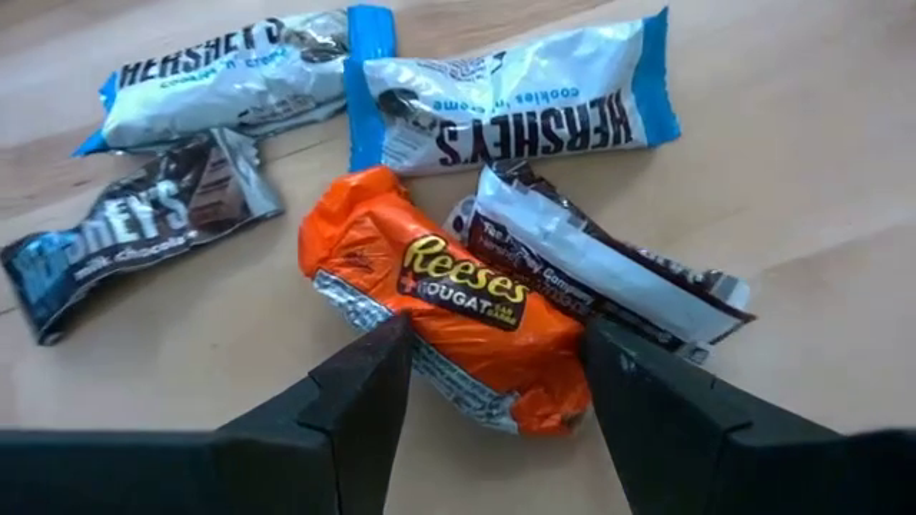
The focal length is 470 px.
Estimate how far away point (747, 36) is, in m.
0.131
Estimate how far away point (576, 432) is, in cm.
11.5
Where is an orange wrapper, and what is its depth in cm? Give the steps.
Position in the image: (382, 262)
Opposite edges: (318, 203), (579, 415)
Apparent size = √((579 − 318)² + (415 − 203)²) = 336 px
Real size ≈ 8.4 cm
Depth = focal length × real size / apparent size = 470 × 8.4 / 336 = 11.8 cm
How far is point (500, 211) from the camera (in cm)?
11.2
